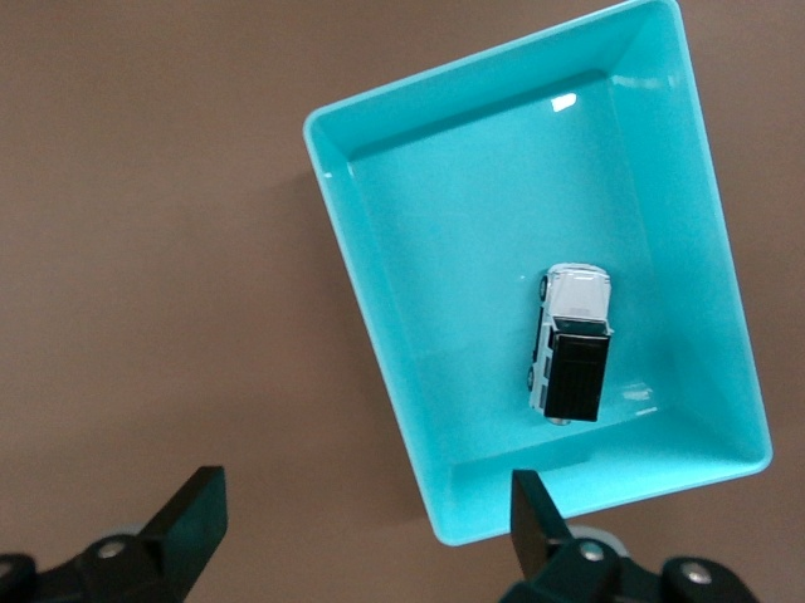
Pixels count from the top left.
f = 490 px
What is the depth gap between the gripper fingertips and the bin at (379, 341), along the approach direction only, in metres? Reply in plain English.

The remaining forward travel before the fingers are even with the bin at (379, 341) is 0.183m.

Do I correct left or right to get aligned with the jeep at (572, 343)? Reply in plain English.

Compared with the jaws, the jeep at (572, 343) is off to the right.

Please estimate how far the jeep at (572, 343) lies ahead of the gripper tips along its pointing axis. (in metres) Reply in plain English.

The forward offset of the jeep at (572, 343) from the gripper's fingertips along the gripper's axis is 0.211m.

